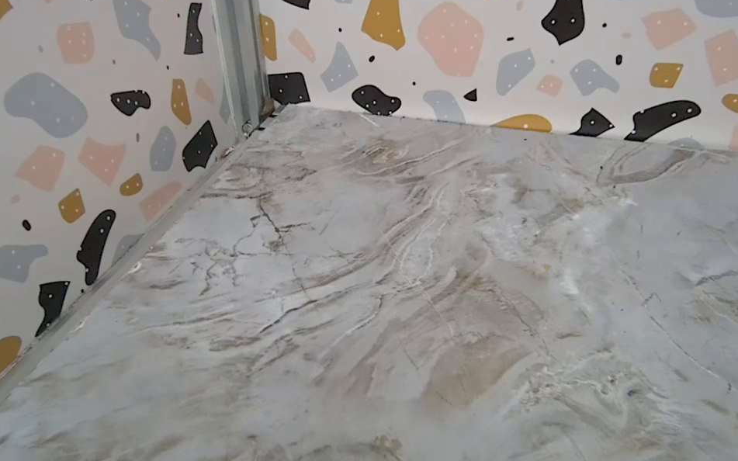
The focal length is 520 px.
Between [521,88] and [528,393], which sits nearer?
[528,393]

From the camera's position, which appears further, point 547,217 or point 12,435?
point 547,217

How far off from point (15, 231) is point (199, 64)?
0.232 meters

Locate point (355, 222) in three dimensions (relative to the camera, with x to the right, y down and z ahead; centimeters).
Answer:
(-1.1, -0.4, 36.0)

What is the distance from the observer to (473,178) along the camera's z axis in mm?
402

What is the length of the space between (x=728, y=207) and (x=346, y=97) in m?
0.333

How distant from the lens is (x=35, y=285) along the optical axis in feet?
1.096

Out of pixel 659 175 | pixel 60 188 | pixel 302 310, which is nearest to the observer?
pixel 302 310

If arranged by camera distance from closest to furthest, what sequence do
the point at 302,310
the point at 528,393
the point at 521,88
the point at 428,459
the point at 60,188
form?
the point at 428,459, the point at 528,393, the point at 302,310, the point at 60,188, the point at 521,88

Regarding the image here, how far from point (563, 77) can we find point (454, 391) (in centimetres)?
32.4

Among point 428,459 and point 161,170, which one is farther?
point 161,170

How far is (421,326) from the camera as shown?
0.922 ft

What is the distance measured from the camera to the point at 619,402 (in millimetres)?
243

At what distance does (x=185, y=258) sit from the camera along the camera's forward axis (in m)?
0.328

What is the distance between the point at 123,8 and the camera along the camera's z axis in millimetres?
389

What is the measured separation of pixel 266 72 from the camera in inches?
21.69

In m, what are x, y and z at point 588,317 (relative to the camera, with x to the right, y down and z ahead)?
(0.115, 0.044, 0.287)

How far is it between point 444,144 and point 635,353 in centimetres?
22.8

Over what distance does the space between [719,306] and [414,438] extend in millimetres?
184

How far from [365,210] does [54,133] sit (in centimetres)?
21.7

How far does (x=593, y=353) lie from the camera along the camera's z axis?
10.51 inches

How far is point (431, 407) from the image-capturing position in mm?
240

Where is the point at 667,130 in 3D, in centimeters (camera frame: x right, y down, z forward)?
(25.2, -7.7, 47.6)
